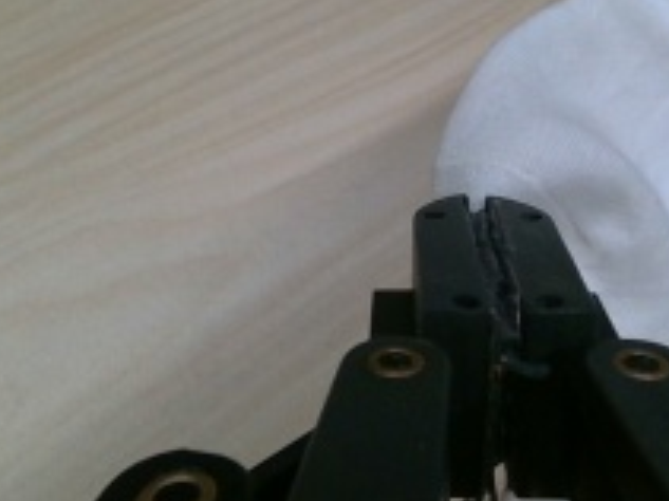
Prompt: Which of the two, point [553, 255] or point [11, 296], is further from the camera? Tell me briefly.
Response: Point [11, 296], by depth.

Prompt: Which of the two, point [290, 112] or point [667, 137], is further from the camera? Tell me briefly.
Response: Point [290, 112], by depth.

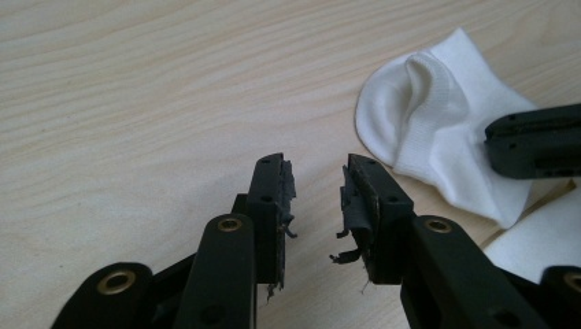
Prompt: Which of the two, point [414, 159] or point [288, 30], is further from the camera? Tell me briefly.
Response: Point [288, 30], by depth.

Prompt: Which of the two, point [332, 82] or point [511, 119], is further from the camera? Tell me briefly.
Response: Point [332, 82], by depth.

